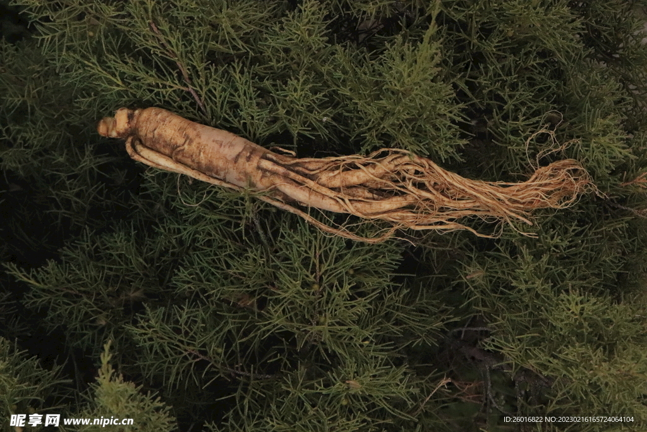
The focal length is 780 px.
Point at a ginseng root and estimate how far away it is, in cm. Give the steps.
Position in the image: (342, 178)
Edge pixels: (101, 135), (567, 205)
Span in pixels = sqrt((567 - 101)^2 + (205 - 135)^2) = 471 px
Actual span ≈ 26.0 cm
Depth = focal length * actual span / span in pixels = 780 * 26.0 / 471 = 43.1 cm
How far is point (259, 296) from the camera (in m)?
0.438
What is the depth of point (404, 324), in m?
0.456
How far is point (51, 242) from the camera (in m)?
0.494
